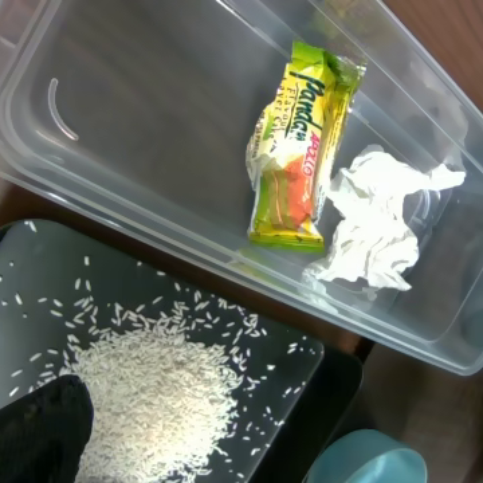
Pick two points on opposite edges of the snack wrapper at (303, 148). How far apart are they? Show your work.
Physical size ≈ 5.2 cm
Endpoints: (251, 136), (334, 156)
Size in the image = √((334 − 251)² + (156 − 136)²) = 85 px
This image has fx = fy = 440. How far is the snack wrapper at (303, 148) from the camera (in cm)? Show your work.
Depth = focal length × physical size / size in the image = 440 × 5.2 / 85 = 26.9 cm
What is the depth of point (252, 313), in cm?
31.9
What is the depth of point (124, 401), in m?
0.29
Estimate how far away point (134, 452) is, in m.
0.30
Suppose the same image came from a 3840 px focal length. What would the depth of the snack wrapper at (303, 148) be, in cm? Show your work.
Depth = focal length × physical size / size in the image = 3840 × 5.2 / 85 = 234.9 cm
